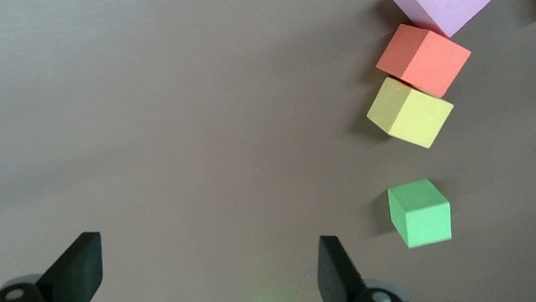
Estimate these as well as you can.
On which side of the green block at pixel (420, 210) does the gripper appear in the picture, right or left?
Answer:
left
left or right: which way must the orange block at pixel (422, 57) be moved to line up with the gripper?
Answer:
left
In this photo, is the gripper on the left or the right side of the yellow foam cube at pixel (409, 115)?
Answer:
left
Compared to the green block at pixel (420, 210), which way vertically is the orange block at pixel (422, 57) in the image, down or up?
Answer:
up
After a forward step of 400 mm, would the gripper's fingertips sit short of the orange block at pixel (422, 57)? Reply YES or NO.
Answer:
NO
which way vertically in the image should the gripper go to back away from the yellow foam cube at pixel (409, 115), down or up?
Answer:
down
